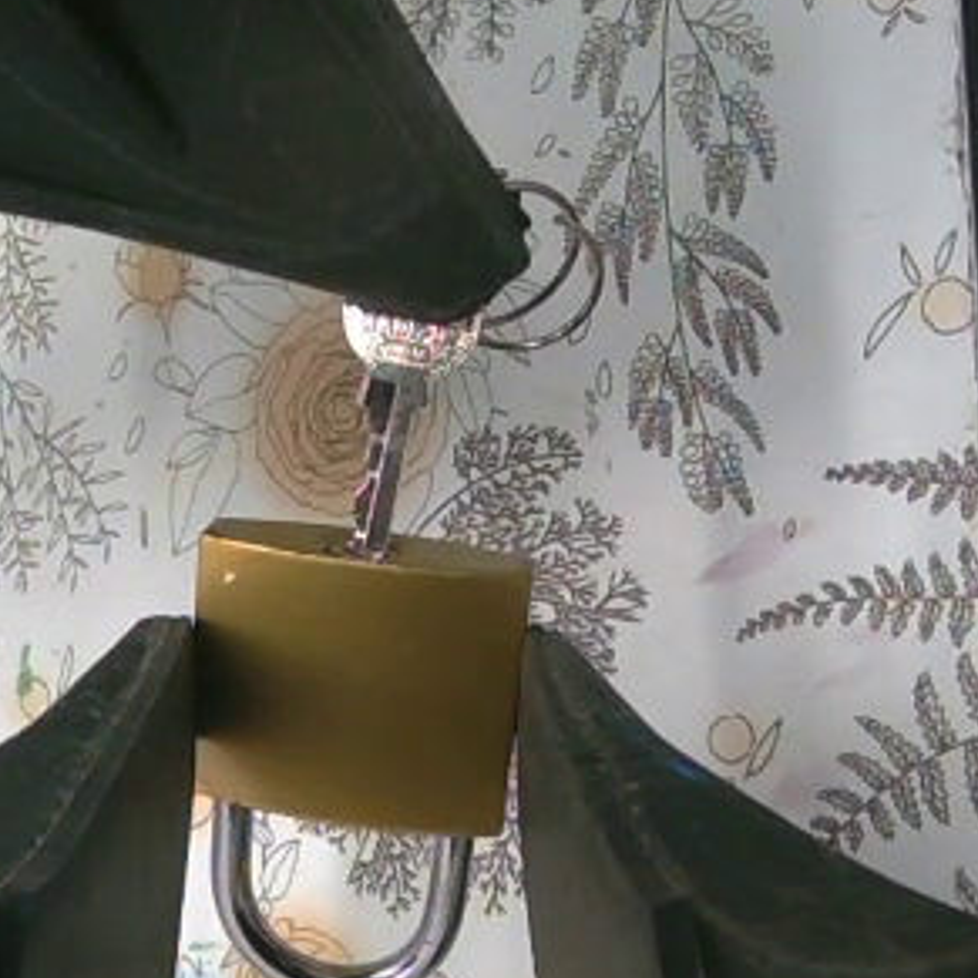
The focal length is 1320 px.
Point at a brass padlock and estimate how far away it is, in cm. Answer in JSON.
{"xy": [354, 677], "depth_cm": 14.3}
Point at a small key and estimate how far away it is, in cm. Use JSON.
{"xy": [408, 351], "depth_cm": 14.5}
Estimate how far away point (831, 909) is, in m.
0.072
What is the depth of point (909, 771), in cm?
19.0
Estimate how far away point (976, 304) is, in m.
0.196
